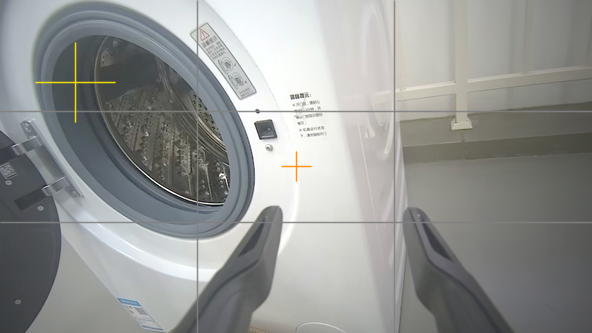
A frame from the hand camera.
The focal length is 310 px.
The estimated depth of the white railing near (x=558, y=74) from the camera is 82.3 cm.
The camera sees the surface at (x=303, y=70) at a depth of 27.1 cm.
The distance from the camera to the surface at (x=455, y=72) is 93.2 cm.
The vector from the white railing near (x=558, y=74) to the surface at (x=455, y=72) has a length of 30.0 cm.
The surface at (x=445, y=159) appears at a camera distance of 98.5 cm.
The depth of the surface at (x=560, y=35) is 79.3 cm.
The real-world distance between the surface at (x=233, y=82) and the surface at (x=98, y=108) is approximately 30.3 cm.
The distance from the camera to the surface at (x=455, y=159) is 97.2 cm.
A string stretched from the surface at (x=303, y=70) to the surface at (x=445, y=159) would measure 87.1 cm.
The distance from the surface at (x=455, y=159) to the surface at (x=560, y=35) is 47.0 cm.
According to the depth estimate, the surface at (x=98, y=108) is 50.5 cm from the camera.
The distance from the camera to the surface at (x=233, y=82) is 32.2 cm.
